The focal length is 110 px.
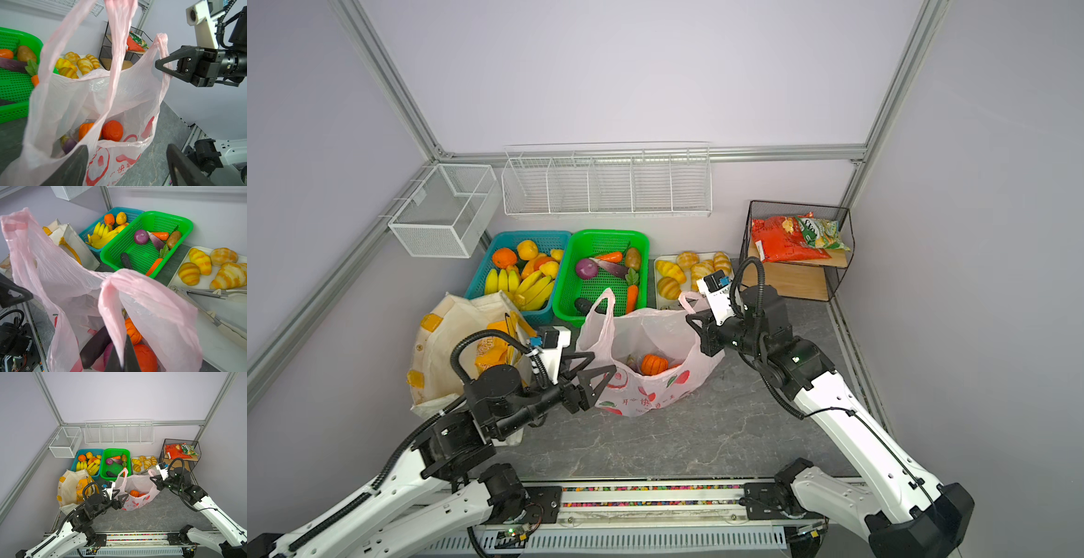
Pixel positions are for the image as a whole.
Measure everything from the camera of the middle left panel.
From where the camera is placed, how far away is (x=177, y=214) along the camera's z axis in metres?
0.519

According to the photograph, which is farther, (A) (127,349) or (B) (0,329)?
(B) (0,329)

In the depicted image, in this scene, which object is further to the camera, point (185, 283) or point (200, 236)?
point (200, 236)

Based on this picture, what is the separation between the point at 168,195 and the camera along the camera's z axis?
49.5 cm

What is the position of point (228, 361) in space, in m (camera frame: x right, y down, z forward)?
(0.255, 0.188, 0.290)

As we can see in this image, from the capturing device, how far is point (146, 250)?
0.573 m

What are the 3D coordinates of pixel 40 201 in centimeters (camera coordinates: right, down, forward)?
(-39.9, -34.7, 53.2)

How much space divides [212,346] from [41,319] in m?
0.640

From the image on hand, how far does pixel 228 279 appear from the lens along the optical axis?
1.202ft

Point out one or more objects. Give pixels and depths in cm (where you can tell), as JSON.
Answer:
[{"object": "white tray", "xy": [224, 352], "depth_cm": 30.1}, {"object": "dark eggplant", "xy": [94, 347]}]

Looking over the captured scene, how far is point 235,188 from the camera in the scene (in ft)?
1.148

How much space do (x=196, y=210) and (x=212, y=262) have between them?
205 millimetres

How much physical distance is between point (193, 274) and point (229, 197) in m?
0.256

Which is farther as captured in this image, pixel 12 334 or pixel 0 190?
pixel 0 190

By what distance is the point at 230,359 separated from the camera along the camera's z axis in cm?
29.1

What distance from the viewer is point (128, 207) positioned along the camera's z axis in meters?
0.693

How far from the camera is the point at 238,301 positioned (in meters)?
0.352

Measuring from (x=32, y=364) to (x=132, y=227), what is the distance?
25.60 inches
